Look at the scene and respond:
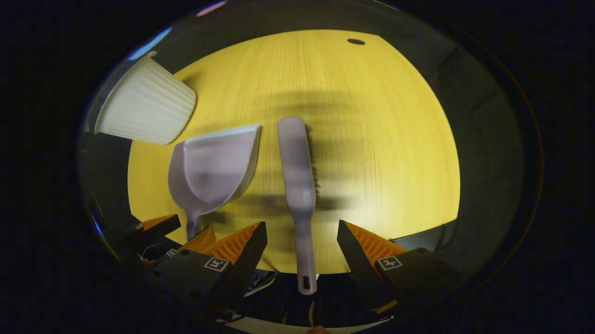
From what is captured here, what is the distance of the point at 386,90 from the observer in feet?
0.70

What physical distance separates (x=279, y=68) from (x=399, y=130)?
277 millimetres

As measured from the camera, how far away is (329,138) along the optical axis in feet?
0.71

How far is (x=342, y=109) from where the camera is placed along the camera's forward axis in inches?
8.66

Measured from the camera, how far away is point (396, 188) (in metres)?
0.19

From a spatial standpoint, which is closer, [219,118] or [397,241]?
[397,241]

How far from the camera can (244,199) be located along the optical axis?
0.745 feet

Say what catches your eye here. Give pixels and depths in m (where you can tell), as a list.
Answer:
- dustpan (211, 167): 0.239 m
- broom (298, 176): 0.176 m
- bin (142, 109)

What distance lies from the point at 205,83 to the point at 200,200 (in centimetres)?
34.6

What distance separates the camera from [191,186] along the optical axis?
9.51 inches

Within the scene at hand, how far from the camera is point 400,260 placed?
0.196ft

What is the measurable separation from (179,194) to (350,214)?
1.016 feet

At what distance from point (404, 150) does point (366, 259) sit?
0.21m

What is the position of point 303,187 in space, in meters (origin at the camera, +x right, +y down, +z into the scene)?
(0.006, 0.022, 0.173)

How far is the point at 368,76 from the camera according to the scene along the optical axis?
0.22m

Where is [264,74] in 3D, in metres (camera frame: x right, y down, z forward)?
(-0.073, -0.233, 0.251)
